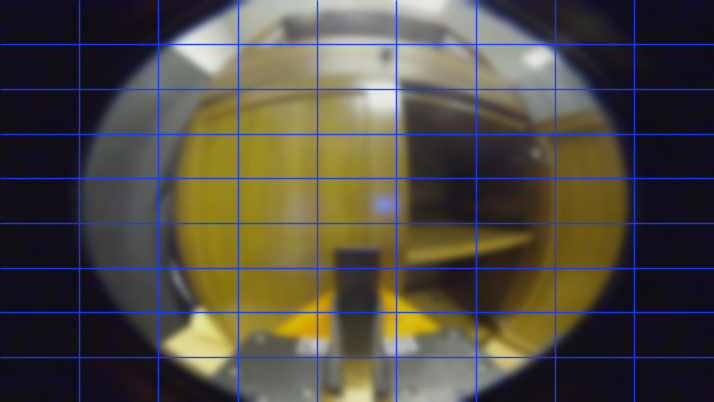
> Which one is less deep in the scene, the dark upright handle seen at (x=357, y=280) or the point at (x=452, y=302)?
dark upright handle seen at (x=357, y=280)
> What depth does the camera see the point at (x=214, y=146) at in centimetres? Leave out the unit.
17.2
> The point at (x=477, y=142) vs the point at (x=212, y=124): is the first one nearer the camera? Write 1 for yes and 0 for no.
0
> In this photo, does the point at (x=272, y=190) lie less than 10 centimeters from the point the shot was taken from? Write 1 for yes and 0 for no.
0
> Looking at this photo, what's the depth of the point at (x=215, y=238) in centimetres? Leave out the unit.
16.7
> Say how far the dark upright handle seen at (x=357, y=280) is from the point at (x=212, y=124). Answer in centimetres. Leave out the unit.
27.9
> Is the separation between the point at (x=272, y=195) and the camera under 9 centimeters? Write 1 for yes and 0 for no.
0
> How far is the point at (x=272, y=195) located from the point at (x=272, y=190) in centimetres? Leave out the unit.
0.6
